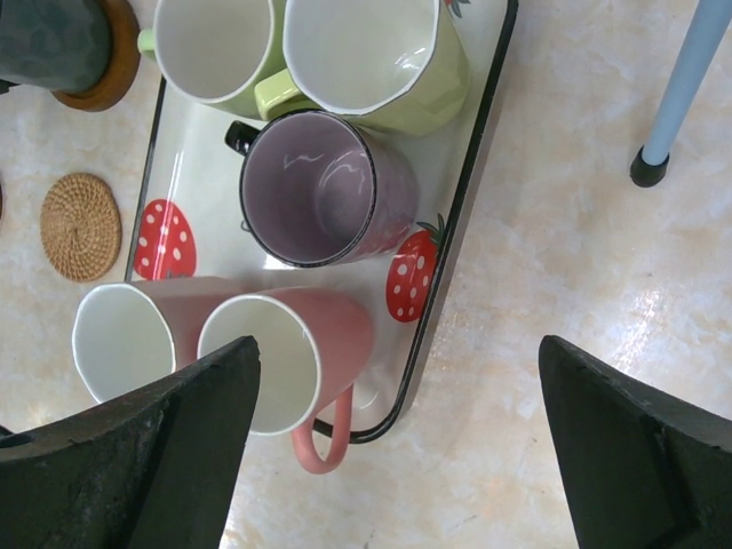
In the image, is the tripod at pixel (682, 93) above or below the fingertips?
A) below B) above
B
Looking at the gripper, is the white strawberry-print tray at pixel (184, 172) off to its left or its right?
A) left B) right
A
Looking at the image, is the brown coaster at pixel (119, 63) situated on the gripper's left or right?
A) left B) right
A
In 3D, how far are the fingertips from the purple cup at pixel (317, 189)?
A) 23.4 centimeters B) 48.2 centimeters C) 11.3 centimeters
A
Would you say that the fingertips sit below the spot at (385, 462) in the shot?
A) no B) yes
A
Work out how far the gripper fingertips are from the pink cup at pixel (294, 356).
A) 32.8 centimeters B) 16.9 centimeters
B
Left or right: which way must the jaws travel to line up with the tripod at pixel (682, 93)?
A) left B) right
B
